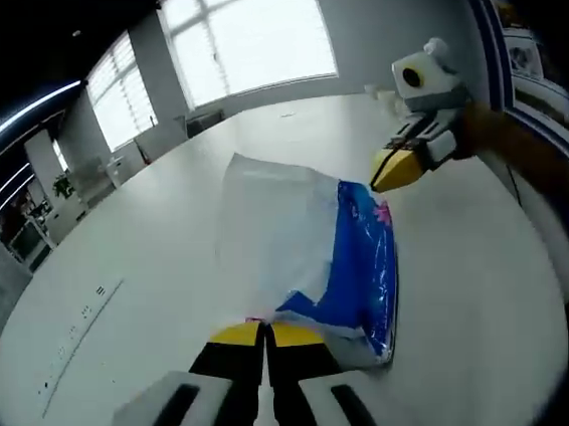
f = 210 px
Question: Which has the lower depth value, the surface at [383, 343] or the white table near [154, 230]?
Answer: the surface at [383, 343]

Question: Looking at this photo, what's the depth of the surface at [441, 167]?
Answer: 28.4 centimetres

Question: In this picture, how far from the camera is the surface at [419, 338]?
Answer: 11.0 centimetres

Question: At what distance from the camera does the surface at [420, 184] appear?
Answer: 25.9 centimetres

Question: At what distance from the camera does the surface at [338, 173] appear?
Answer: 32.7 centimetres

